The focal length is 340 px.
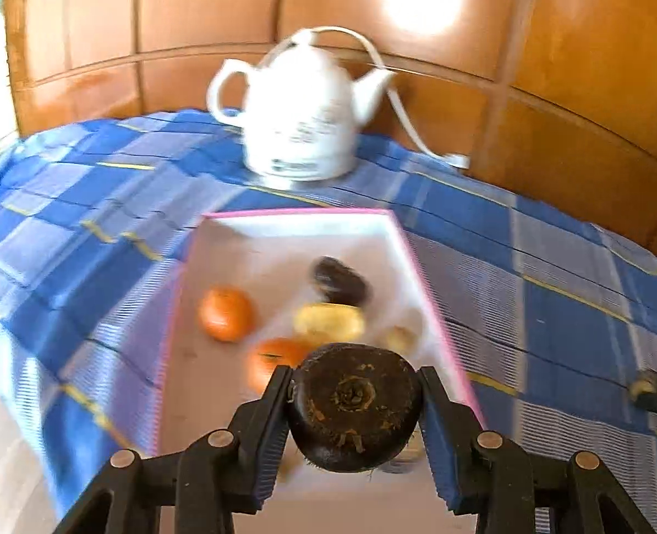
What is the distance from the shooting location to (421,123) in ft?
1.654

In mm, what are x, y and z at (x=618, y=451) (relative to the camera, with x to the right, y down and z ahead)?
(242, 153, 172)

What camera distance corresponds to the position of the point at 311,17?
1.483 ft

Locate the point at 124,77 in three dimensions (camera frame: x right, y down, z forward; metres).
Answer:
(-0.525, -0.482, 0.643)

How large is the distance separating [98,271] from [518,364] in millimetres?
384

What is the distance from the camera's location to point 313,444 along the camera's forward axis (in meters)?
0.087

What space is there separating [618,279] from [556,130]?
0.249 m

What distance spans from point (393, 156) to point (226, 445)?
0.527 metres

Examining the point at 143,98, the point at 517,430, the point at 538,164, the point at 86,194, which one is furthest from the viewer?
the point at 143,98

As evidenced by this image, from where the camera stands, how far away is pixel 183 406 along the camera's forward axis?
0.647ft

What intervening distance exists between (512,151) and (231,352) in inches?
19.79

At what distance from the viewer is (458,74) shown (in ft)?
1.431

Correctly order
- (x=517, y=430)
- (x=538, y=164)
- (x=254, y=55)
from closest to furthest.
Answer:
(x=517, y=430)
(x=538, y=164)
(x=254, y=55)

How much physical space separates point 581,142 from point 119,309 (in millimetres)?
649

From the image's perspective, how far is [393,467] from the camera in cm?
16.7

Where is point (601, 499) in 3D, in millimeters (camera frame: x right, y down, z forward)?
(56, 48, 40)

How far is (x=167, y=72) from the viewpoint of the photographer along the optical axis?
605 mm

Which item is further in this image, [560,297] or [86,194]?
[86,194]

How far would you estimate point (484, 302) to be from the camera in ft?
0.963

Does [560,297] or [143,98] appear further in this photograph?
[143,98]

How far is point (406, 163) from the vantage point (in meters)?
0.507

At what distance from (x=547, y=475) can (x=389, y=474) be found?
0.461ft

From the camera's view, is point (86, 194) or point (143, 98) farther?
point (143, 98)
